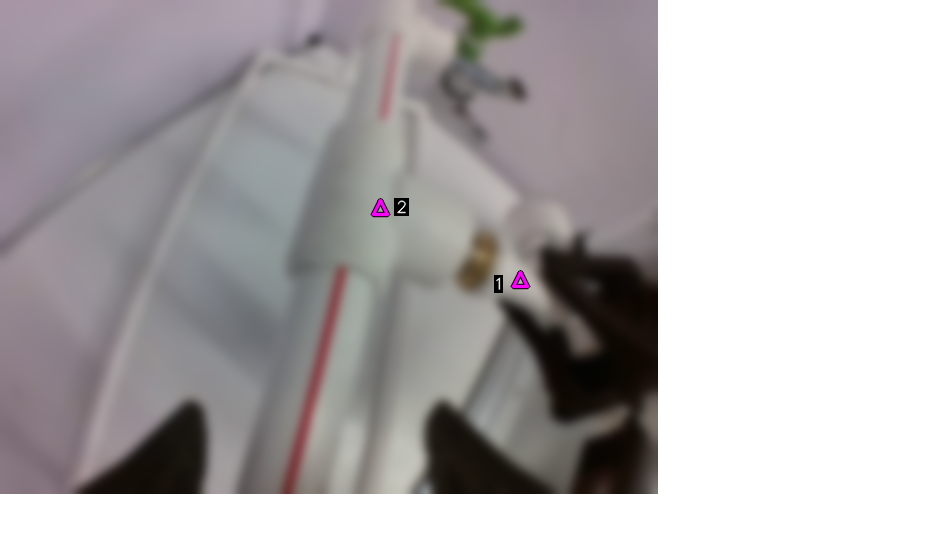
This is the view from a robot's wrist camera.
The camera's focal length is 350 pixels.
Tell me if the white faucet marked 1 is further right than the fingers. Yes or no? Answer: yes
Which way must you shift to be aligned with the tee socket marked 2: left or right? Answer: right
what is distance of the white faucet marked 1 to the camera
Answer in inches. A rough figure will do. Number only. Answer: 5
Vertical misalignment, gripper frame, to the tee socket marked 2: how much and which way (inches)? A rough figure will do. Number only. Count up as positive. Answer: +2
